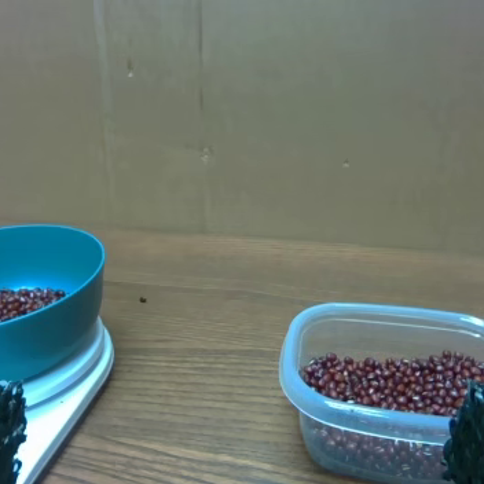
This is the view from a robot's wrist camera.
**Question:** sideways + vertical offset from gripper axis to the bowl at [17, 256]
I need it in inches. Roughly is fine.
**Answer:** left: 8 inches, down: 4 inches

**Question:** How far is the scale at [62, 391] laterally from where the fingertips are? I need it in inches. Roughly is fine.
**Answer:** left: 5 inches

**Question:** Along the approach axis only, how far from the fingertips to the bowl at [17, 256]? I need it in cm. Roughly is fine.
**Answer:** 29 centimeters

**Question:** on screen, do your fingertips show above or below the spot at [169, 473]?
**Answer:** above

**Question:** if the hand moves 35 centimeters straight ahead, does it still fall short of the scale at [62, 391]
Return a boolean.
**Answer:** false

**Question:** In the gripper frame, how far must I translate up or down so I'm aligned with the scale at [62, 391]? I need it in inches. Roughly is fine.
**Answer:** down: 6 inches

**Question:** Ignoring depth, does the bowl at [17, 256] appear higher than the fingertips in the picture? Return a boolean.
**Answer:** true

